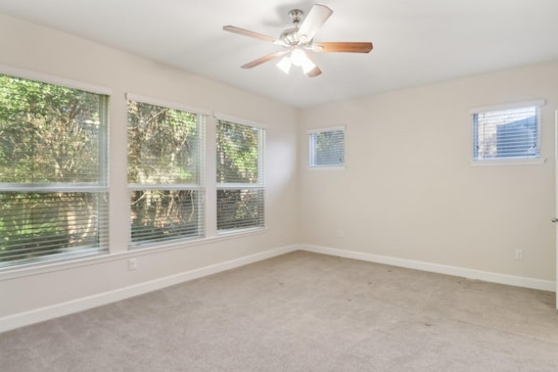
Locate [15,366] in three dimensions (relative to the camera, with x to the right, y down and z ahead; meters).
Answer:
(-1.79, 1.23, 2.19)

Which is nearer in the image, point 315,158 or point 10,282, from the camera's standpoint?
point 10,282

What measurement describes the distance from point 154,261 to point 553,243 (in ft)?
15.3

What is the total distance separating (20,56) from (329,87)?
354 cm

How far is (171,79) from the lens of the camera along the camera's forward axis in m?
3.91

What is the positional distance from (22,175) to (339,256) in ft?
14.4

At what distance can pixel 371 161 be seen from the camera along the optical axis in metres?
4.99

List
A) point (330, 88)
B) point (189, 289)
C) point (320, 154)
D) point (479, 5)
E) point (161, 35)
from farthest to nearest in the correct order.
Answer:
1. point (320, 154)
2. point (330, 88)
3. point (189, 289)
4. point (161, 35)
5. point (479, 5)

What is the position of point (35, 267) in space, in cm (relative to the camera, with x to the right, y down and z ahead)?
(-217, 72, 285)

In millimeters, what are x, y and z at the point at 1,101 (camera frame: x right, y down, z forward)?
(-2368, -721, 2720)

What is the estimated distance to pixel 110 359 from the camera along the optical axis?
2260 millimetres

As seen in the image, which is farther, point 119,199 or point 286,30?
point 119,199

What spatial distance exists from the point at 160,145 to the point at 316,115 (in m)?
2.91

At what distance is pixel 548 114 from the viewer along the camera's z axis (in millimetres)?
3566

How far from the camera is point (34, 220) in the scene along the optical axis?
9.48ft

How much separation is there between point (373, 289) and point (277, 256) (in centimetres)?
206

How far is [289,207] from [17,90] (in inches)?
161

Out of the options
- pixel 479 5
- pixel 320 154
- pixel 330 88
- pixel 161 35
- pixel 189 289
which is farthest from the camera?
pixel 320 154

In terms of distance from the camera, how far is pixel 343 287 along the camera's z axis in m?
3.77

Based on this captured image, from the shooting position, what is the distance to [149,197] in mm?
3762

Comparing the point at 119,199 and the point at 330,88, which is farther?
the point at 330,88

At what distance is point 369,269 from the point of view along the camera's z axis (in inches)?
180

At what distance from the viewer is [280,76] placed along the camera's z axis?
4.17 meters
